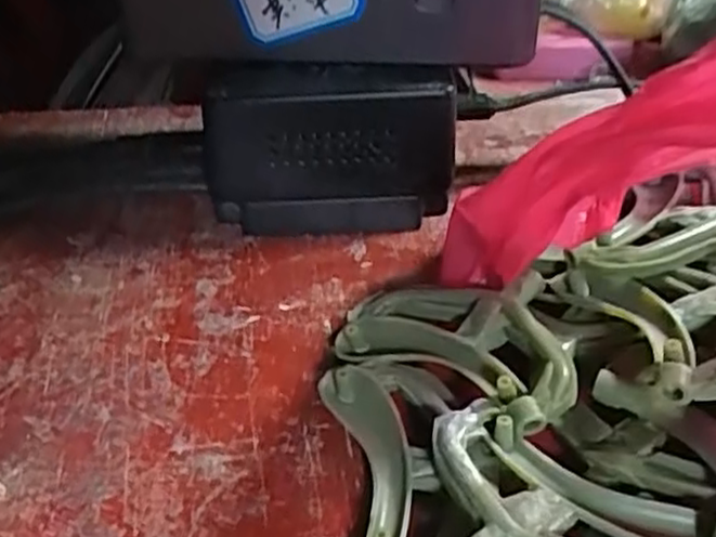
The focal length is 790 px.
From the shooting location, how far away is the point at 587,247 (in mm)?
197

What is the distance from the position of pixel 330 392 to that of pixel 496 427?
1.69 inches

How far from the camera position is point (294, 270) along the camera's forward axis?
0.24 m

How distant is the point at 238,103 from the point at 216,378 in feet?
0.27

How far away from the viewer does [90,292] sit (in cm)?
23.6

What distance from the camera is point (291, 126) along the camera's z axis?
235 millimetres

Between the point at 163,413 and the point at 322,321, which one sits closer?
the point at 163,413

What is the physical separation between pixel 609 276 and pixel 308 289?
0.284 ft

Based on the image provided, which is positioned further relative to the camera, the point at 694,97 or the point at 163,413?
the point at 163,413

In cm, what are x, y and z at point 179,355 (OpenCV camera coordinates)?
(-4.9, 2.4, 21.3)

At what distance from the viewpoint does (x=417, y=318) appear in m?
0.21

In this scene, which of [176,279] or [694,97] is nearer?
[694,97]

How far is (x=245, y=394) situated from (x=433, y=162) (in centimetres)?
9.4

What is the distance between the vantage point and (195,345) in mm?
215

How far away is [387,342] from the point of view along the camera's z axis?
20.6 cm

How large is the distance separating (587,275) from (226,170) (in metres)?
0.12

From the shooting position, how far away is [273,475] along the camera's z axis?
0.18 m

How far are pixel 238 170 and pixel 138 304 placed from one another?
53 mm

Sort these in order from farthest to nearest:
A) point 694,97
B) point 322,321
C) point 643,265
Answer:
point 322,321 > point 643,265 > point 694,97

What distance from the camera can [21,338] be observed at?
0.22 m

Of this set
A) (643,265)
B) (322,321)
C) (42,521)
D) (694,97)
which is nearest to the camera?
(694,97)

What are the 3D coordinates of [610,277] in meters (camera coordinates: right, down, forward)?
(0.062, 0.002, 0.197)

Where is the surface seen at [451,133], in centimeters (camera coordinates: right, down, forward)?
(2.9, -4.2, 24.5)
